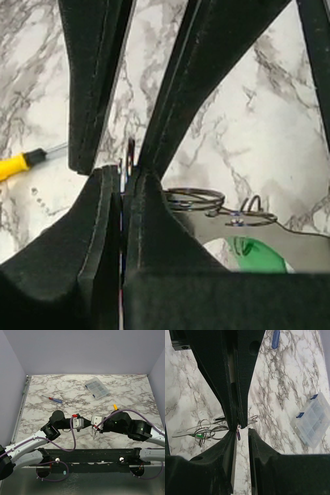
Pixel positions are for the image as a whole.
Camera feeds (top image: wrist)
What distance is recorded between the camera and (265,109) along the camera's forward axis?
47.8cm

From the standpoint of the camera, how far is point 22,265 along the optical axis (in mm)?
81

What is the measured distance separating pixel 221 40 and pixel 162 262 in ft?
0.18

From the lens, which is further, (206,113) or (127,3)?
(206,113)

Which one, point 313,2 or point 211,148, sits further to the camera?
point 313,2

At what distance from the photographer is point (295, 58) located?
1.649 ft

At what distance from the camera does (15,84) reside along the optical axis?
0.60 m

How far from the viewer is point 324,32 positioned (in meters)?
0.52

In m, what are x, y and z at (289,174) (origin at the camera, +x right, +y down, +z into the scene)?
(0.104, 0.008, 0.432)

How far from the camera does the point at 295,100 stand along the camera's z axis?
18.67 inches

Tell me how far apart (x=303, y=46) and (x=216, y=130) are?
12.9 centimetres

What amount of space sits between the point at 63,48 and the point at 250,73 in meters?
0.24

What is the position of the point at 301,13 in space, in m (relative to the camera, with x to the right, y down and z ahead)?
(0.146, -0.162, 0.539)

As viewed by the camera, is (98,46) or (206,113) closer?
(98,46)

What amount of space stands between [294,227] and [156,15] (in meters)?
0.32

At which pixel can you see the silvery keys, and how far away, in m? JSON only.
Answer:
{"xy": [311, 249], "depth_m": 0.391}

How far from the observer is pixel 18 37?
65.3 centimetres

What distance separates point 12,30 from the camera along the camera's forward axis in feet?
2.18
